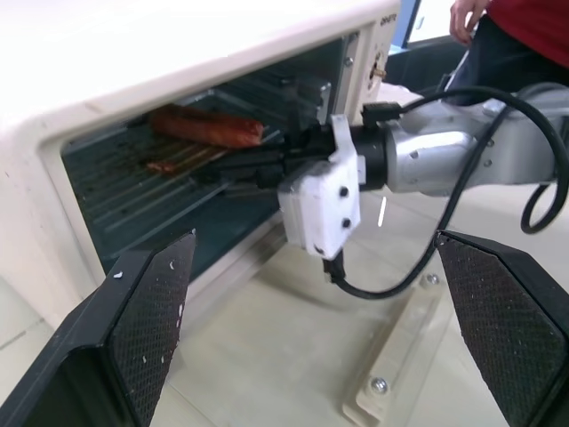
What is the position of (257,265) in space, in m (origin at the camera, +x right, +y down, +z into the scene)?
(-0.022, 0.041, 0.286)

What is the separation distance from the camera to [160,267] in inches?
3.16

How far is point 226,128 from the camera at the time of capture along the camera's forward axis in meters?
0.30

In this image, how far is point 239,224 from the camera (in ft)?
1.01

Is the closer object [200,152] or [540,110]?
[540,110]

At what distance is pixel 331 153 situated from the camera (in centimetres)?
22.4

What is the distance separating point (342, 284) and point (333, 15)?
0.17 m

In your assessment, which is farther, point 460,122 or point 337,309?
point 337,309

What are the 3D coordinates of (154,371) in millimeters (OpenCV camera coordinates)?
(-27, 33, 73)

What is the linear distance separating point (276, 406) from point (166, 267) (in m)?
0.18

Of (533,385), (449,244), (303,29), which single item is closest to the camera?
(533,385)

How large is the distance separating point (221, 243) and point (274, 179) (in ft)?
0.27

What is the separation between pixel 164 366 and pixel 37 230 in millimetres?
83

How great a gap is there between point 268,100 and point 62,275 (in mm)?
262

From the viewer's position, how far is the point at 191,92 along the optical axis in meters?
0.15

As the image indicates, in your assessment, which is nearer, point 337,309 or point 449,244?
point 449,244

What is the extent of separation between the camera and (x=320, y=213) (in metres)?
0.19

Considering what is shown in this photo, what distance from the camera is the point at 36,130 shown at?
0.354 ft

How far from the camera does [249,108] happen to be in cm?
36.7

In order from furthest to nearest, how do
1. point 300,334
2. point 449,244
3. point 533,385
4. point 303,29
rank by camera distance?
point 300,334, point 303,29, point 449,244, point 533,385

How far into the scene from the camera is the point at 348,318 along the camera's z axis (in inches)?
10.88

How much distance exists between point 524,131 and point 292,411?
22.3cm

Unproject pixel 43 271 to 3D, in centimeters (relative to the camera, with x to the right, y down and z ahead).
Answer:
(-10.7, 2.5, 15.3)
